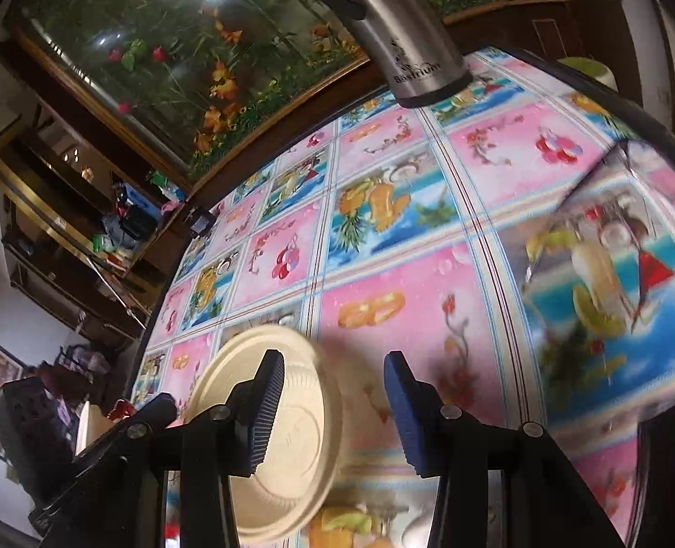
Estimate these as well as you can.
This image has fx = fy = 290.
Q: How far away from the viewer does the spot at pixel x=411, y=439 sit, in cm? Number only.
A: 7.9
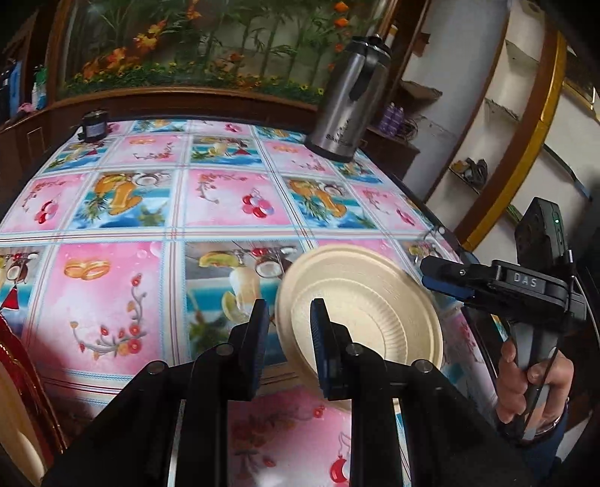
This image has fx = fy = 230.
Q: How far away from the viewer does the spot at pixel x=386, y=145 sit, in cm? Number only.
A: 132.0
